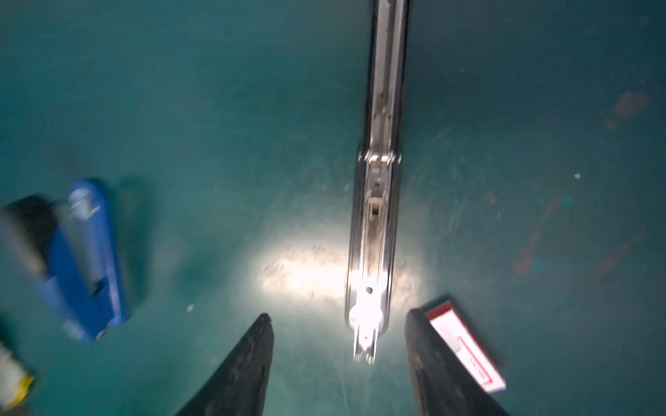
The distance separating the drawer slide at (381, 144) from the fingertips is 96 millimetres.
